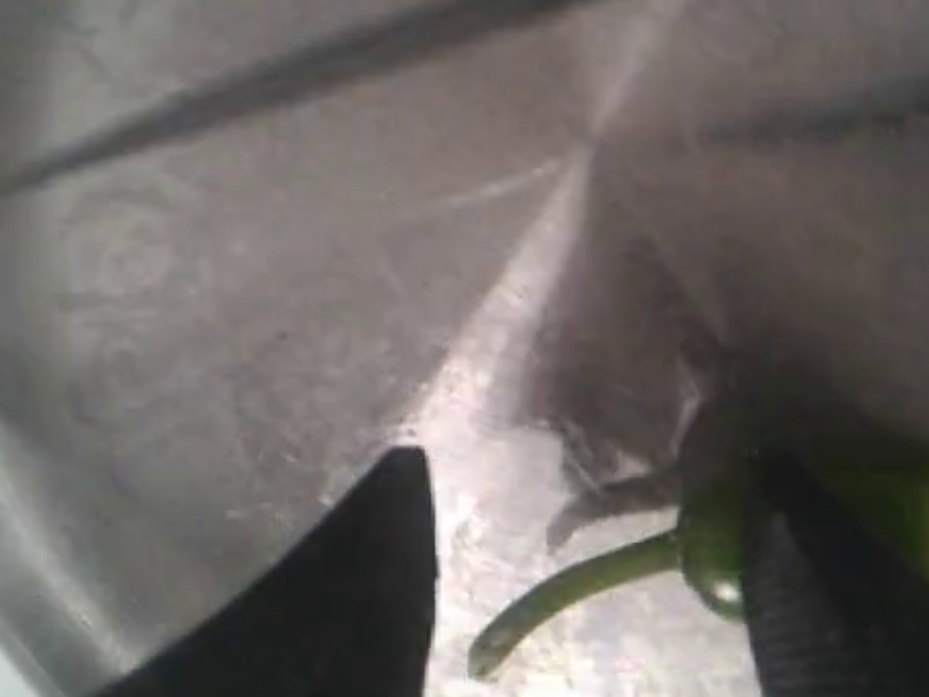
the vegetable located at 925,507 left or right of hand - right
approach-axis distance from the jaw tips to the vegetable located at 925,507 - 0.03 metres
